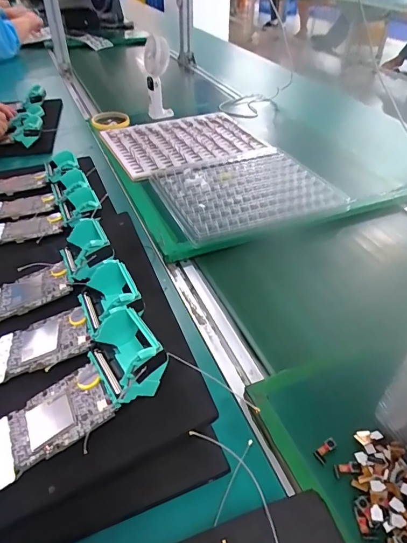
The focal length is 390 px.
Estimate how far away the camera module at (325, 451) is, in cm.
34.6
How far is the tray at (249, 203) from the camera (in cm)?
68.0
